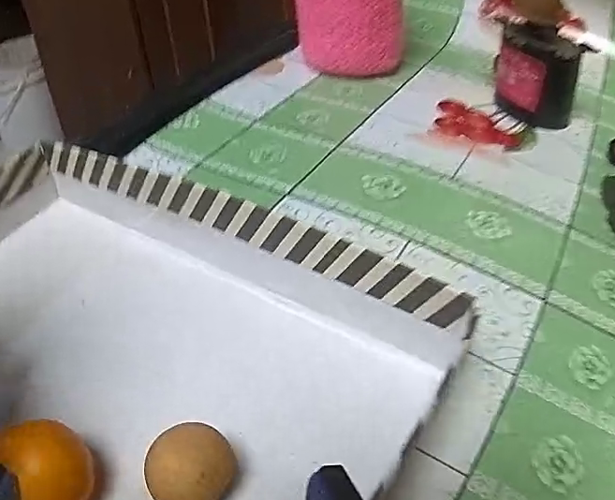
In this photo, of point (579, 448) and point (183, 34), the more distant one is point (183, 34).
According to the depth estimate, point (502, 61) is 0.36 m from the camera.
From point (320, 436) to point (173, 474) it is 0.05 m.
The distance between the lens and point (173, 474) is 0.15 m.
